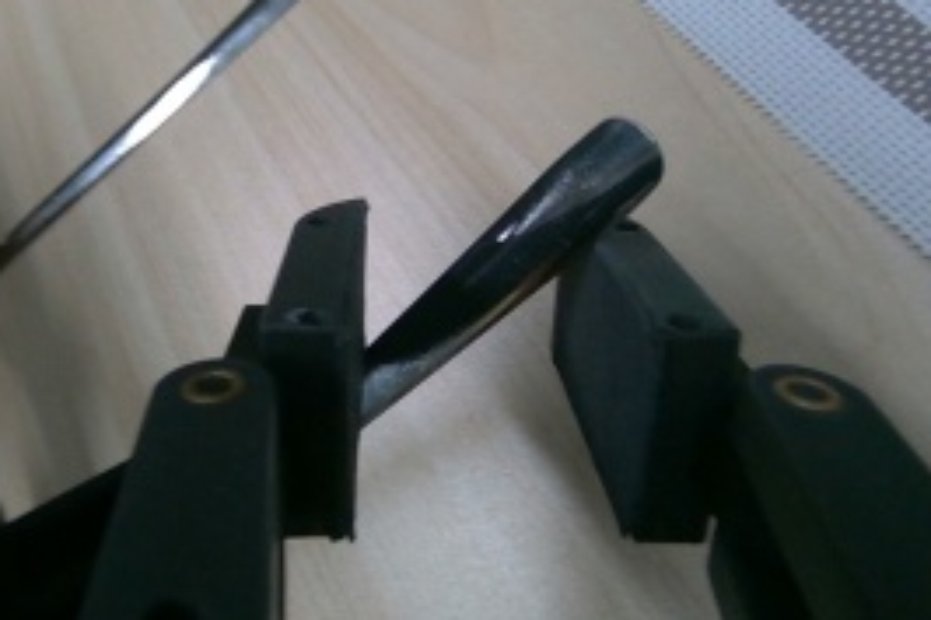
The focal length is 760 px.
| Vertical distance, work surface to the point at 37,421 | 0.0 cm |
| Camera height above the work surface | 13.0 cm |
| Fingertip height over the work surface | 2.7 cm |
